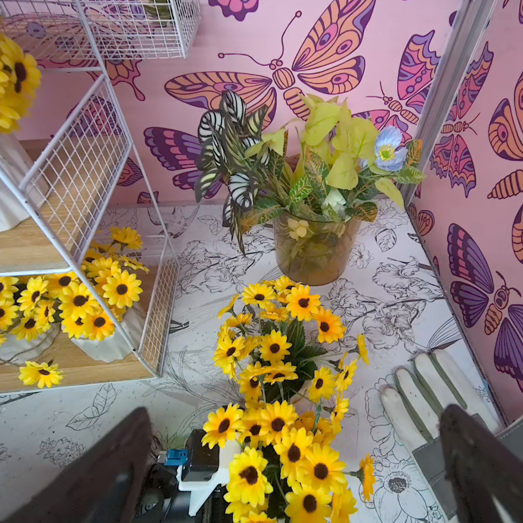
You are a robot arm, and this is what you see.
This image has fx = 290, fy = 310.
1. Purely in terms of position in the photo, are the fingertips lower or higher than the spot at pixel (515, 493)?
The fingertips are higher in the photo.
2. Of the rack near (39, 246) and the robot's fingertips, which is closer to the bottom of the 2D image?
The robot's fingertips are nearer the bottom of the 2D image than the rack near (39, 246).
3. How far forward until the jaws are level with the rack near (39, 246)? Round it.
Roughly 6 in ahead of the tips.
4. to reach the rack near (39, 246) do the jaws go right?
no
